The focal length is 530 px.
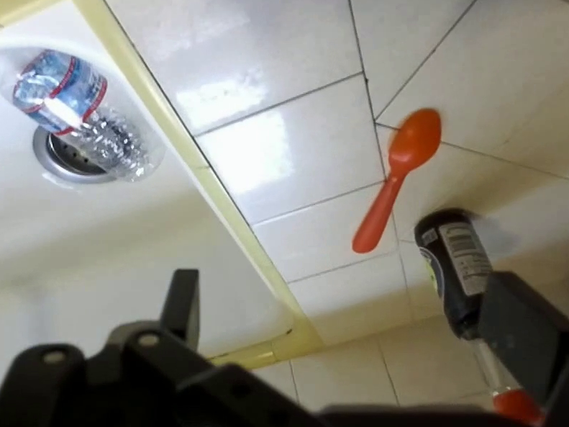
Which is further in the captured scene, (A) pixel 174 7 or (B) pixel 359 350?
(B) pixel 359 350

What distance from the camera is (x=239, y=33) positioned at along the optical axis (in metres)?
0.270

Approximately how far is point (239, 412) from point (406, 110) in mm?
287

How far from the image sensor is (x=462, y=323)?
1.349 ft

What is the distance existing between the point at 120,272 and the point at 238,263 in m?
0.166

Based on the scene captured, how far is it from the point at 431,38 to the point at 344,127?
0.072 m

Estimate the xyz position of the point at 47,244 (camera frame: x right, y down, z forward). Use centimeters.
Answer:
(-30.4, 3.9, 65.2)

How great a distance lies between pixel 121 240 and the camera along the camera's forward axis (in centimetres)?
67.6

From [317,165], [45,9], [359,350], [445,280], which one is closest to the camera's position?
[45,9]

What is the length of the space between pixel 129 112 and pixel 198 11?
0.752ft

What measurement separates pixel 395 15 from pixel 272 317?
0.417 metres

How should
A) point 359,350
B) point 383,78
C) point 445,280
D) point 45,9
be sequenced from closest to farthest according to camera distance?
point 45,9 → point 383,78 → point 445,280 → point 359,350

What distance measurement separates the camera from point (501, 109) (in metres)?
0.361

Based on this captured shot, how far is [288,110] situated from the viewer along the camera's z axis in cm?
31.9

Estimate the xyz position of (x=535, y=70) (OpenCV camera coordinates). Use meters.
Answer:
(0.152, -0.086, 0.340)

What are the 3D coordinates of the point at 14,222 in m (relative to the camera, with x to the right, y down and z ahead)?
(-0.323, 0.010, 0.607)

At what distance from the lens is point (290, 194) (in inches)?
15.13

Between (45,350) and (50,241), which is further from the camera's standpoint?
(50,241)

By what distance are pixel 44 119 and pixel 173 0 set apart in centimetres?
22.7

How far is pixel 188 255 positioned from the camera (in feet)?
2.248

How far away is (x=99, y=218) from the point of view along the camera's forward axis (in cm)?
63.3

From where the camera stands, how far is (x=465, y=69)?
1.068ft

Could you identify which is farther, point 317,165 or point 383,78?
point 317,165
